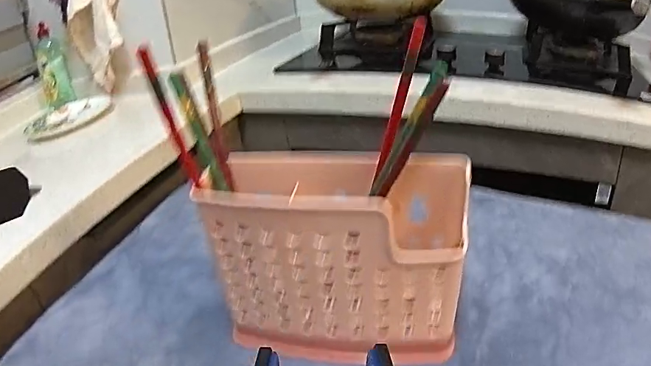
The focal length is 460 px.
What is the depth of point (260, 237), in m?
0.303
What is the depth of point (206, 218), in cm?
31.3
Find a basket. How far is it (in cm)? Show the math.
Pixel: (328, 271)
Opposite edges: (214, 256), (464, 260)
Apparent size = √((464 - 214)² + (260 - 256)²) = 250 px
Physical size ≈ 17.6 cm
Depth = focal length × physical size / apparent size = 460 × 17.6 / 250 = 32.4 cm
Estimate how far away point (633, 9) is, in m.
0.437
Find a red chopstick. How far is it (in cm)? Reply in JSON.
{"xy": [144, 51], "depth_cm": 25.0}
